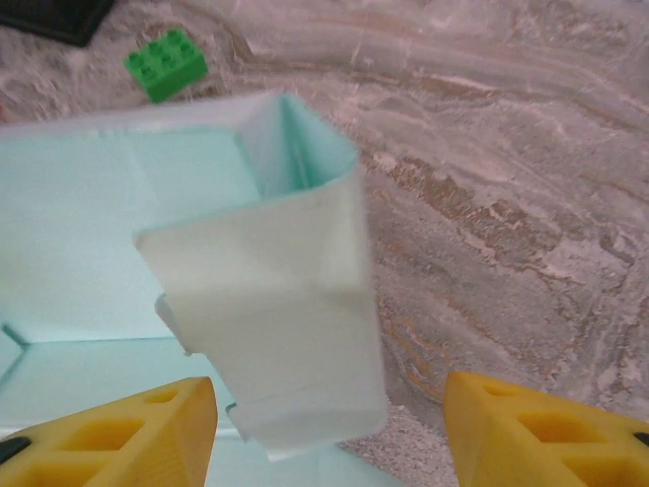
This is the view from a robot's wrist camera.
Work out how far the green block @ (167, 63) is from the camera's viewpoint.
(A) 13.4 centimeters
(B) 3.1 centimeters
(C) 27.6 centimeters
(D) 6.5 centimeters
(C)
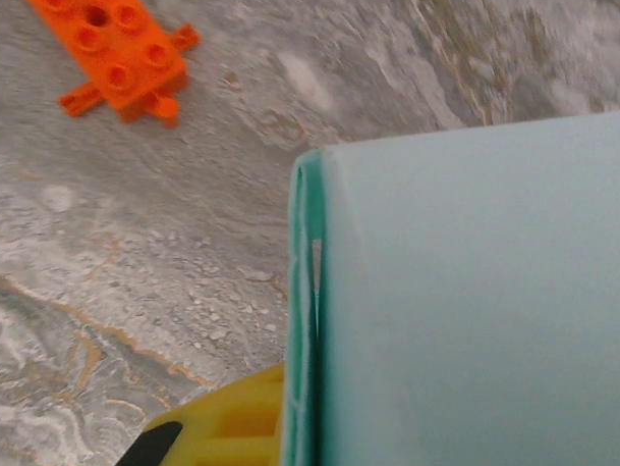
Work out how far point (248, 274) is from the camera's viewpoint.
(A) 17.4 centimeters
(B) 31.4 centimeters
(A)
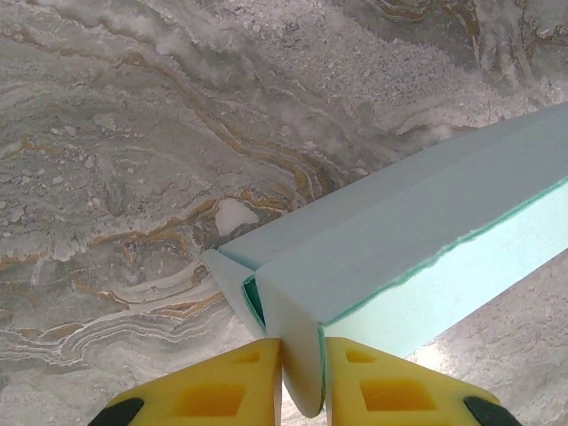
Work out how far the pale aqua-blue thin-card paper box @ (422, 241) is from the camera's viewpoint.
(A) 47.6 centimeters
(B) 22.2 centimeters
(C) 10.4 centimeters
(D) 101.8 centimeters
(C)
